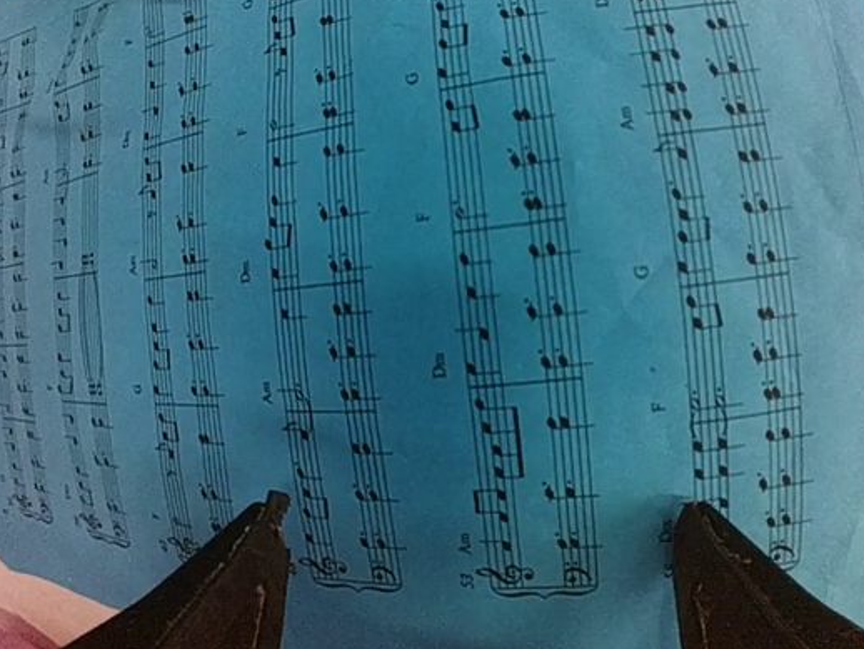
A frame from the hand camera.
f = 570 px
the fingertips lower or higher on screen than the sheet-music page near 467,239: Lower.
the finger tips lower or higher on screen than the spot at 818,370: Lower.
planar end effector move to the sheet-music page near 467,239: Left 0.3 centimetres, then up 4.2 centimetres.
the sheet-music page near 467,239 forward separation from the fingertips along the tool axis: 3.7 centimetres.
